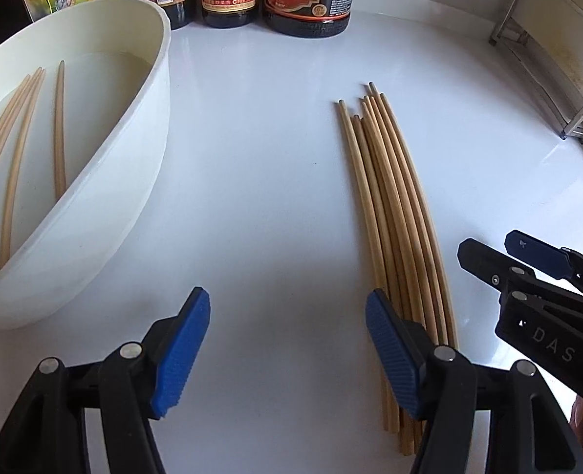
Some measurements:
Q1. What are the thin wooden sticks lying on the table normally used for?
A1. Picking up food

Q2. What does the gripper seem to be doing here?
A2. It seems to be gathering or picking up chopsticks from the table.

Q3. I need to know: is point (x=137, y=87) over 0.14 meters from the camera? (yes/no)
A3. Yes

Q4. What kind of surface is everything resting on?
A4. A smooth white tabletop

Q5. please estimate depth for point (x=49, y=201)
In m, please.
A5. The distance from the camera to point (x=49, y=201) is 0.146 meters.

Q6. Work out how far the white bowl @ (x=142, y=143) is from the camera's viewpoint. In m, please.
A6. The estimated depth of the white bowl @ (x=142, y=143) from the camera is 0.125 meters.

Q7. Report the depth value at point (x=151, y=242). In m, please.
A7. The picture puts point (x=151, y=242) at a depth of 0.167 meters.

